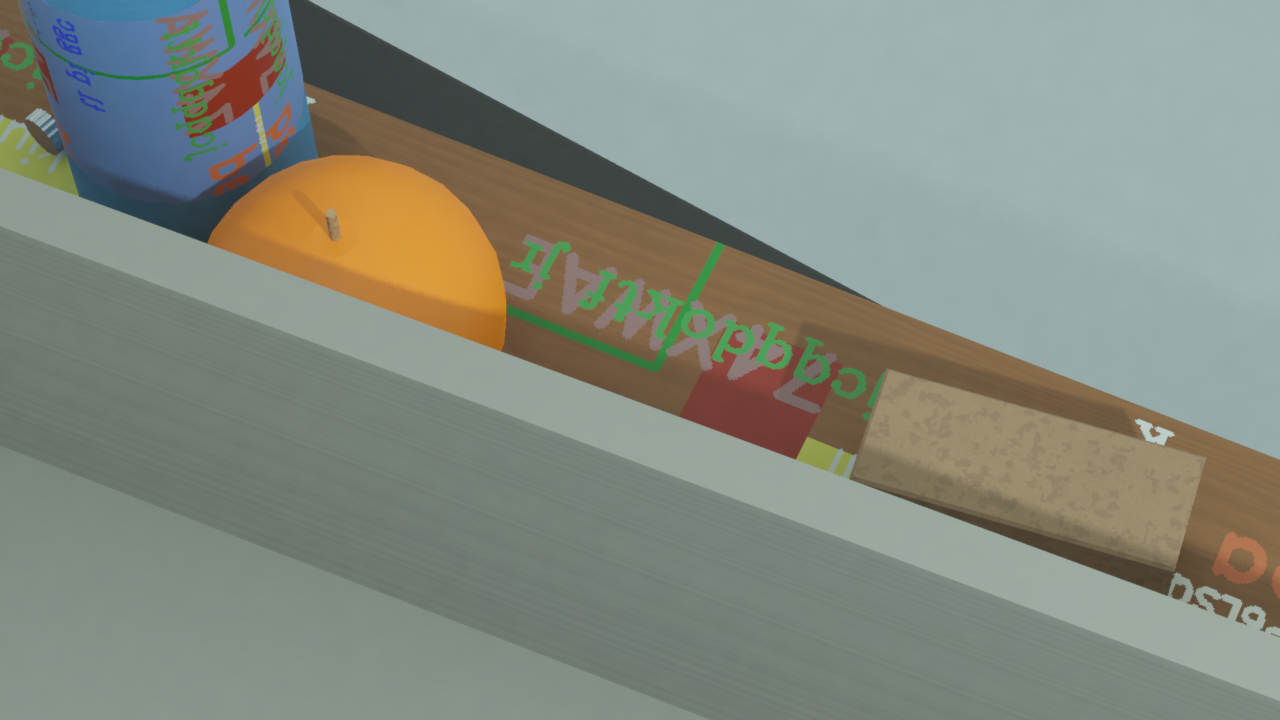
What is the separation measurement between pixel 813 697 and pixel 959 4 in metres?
1.23

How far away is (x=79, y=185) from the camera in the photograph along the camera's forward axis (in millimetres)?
822

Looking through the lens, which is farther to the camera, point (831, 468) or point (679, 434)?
point (831, 468)

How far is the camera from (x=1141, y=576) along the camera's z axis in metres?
0.76

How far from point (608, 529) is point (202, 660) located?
4.97 inches

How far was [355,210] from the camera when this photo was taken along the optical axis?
0.77 metres

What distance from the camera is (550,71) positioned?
6.285 feet

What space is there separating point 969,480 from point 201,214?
195 millimetres

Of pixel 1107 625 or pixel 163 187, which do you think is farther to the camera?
pixel 163 187

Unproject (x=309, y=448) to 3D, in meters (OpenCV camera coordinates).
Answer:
(-0.072, 0.019, 0.739)

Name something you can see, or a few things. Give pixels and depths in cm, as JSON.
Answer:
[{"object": "box", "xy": [1032, 477], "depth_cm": 76.2}]

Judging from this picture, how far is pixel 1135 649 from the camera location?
65.6 centimetres

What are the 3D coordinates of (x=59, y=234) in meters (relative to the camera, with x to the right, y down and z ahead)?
(-0.121, -0.026, 0.706)

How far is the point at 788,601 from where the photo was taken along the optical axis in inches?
27.70

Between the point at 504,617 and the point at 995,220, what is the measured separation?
111.9 cm

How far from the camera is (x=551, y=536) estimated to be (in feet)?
2.38

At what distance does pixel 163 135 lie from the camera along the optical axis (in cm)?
77.7

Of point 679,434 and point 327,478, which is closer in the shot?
point 679,434
